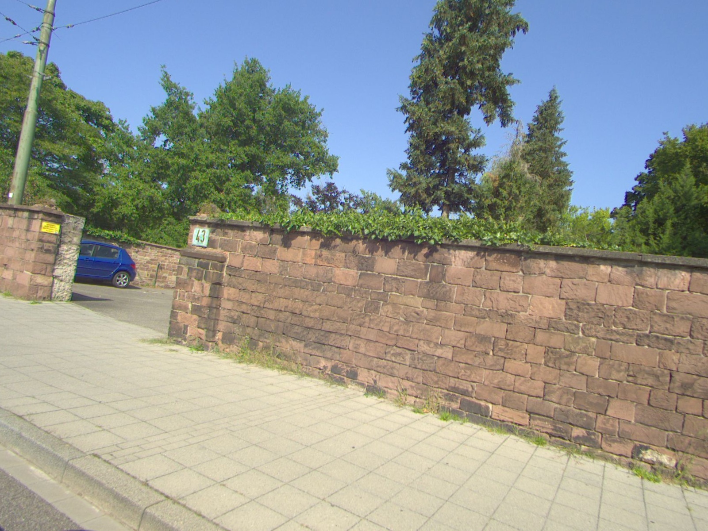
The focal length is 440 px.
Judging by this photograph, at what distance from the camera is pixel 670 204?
16.3 meters

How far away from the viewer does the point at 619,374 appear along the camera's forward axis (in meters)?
4.05

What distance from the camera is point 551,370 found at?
4.36 metres

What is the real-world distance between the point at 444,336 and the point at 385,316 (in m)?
0.82

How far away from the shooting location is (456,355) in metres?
4.90

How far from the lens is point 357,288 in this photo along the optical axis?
19.0 ft

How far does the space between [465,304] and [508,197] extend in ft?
56.2

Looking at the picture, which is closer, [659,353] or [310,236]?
[659,353]

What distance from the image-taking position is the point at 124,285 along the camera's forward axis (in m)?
16.9

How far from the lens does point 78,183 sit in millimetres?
31282

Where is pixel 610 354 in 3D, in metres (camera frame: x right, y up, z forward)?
(2.51, -0.84, 4.09)

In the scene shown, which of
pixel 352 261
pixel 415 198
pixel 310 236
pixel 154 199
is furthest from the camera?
pixel 154 199

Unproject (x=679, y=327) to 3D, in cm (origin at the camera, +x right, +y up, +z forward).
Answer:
(302, -55, 384)

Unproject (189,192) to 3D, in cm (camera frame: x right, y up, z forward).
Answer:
(-1088, 462, 2996)

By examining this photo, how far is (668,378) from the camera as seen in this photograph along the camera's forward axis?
3.84 m

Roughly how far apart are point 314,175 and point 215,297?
29630mm

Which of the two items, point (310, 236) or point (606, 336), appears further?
point (310, 236)

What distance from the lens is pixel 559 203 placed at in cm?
2512

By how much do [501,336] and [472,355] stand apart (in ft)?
1.24

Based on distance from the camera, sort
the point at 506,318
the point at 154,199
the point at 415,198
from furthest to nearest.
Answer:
the point at 154,199
the point at 415,198
the point at 506,318

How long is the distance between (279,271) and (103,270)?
1256 centimetres

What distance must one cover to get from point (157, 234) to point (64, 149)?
7.21 meters

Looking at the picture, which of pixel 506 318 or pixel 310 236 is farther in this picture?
pixel 310 236
